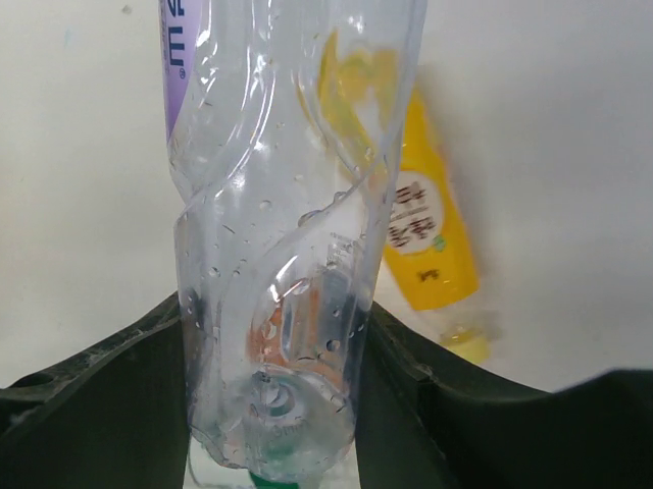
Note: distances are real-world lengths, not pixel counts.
the point at x=164, y=426 distance from the point at x=73, y=127:
46.2 cm
depth separation the point at x=287, y=402 to the point at x=581, y=38:
19.8 cm
the point at x=242, y=414 depth:
11.0 cm
camera-nearest of the point at x=73, y=127 and the point at x=164, y=426:
The point at x=164, y=426
distance camera to the point at x=626, y=42:
30.0 cm
camera depth of the point at x=430, y=254:
28.6 cm
3D dist the point at x=581, y=38 to the point at x=242, y=414:
32.7 cm
